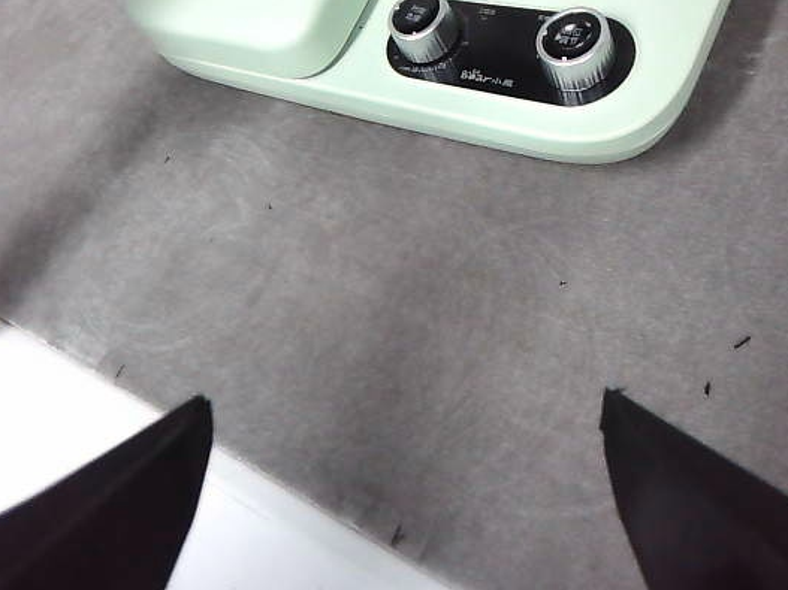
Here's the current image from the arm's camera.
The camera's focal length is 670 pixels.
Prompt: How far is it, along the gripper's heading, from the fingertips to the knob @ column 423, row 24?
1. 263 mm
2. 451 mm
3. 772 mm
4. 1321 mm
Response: 1

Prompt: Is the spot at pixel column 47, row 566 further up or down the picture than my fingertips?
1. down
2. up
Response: 1

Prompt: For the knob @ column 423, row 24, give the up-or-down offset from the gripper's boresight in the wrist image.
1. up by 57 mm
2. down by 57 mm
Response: 1

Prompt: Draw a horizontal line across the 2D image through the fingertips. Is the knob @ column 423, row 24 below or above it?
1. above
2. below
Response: 1

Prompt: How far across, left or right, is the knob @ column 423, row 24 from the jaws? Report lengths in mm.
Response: Right by 10 mm

